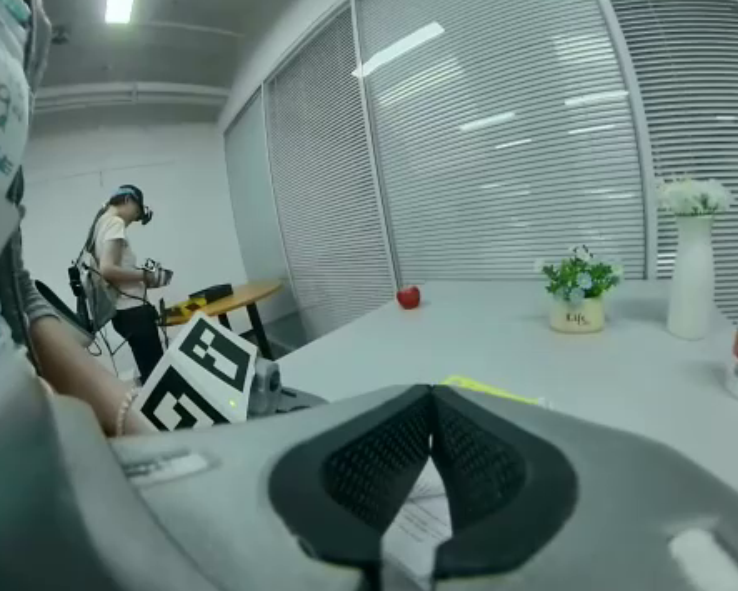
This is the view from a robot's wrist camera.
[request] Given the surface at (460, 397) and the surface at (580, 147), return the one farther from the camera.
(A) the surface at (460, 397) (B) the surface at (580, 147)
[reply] B
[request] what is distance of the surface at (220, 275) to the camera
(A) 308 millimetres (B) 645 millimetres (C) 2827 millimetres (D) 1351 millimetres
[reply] C
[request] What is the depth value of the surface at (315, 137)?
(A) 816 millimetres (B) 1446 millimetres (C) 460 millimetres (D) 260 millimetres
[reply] B
